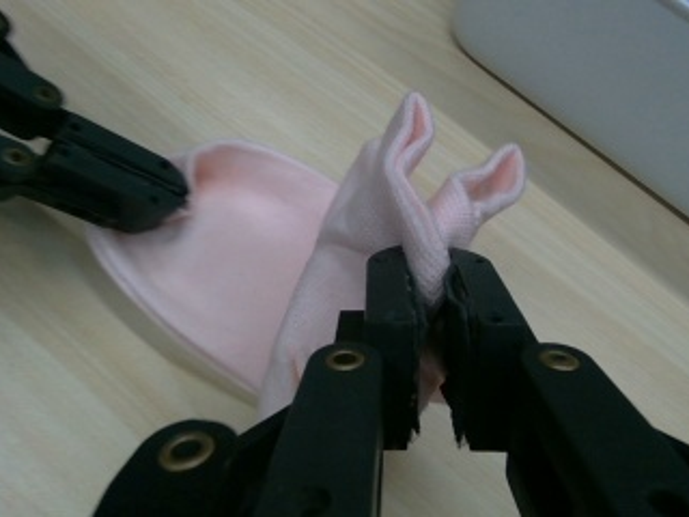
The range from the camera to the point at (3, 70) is 13.9cm.
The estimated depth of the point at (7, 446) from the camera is 14.7cm.
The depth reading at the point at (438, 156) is 21.7cm.
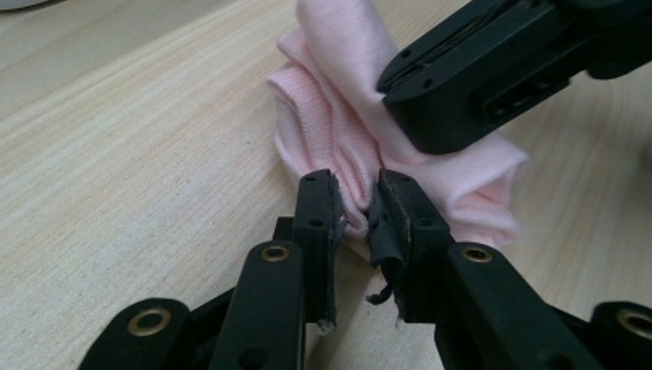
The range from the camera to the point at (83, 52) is 13.6cm.
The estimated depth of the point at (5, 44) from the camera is 13.1cm.
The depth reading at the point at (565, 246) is 13.1cm.
